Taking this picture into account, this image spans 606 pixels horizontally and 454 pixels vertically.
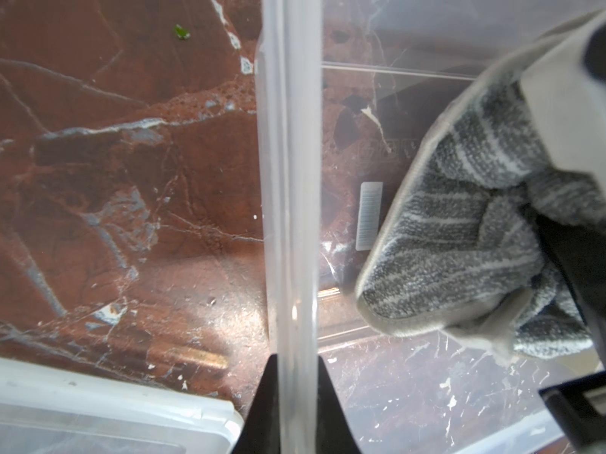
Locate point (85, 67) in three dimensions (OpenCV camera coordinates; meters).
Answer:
(-0.081, -0.055, 0.093)

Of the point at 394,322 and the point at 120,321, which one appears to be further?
the point at 394,322

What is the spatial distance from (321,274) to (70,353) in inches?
4.82

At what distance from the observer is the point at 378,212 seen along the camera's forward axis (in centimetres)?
14.5

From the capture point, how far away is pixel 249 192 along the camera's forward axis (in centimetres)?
12.1

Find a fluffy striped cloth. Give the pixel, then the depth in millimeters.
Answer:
[461, 235], 128 millimeters

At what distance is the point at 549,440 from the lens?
26.6 centimetres

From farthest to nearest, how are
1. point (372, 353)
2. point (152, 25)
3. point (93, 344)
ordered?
point (372, 353) > point (93, 344) > point (152, 25)

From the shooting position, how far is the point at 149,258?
11.5cm

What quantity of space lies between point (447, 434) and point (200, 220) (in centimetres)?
25.9

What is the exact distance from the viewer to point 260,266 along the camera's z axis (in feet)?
0.43

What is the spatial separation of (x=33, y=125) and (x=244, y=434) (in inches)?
4.81

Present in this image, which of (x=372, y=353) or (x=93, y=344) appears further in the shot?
(x=372, y=353)

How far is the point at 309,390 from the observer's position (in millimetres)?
72

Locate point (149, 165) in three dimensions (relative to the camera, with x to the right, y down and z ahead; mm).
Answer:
(-65, -24, 106)

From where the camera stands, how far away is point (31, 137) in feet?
0.30

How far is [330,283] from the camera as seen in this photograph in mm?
146

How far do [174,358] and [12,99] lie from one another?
0.12 meters
